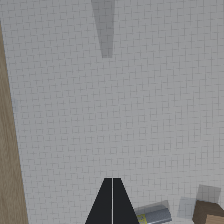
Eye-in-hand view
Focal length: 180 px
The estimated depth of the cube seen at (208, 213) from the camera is 0.26 m.
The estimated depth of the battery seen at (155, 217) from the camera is 0.28 m.
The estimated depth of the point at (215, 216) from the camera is 0.26 m.
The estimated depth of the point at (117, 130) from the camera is 0.28 m.
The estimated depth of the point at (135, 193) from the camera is 0.29 m.
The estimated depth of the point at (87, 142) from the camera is 0.28 m.
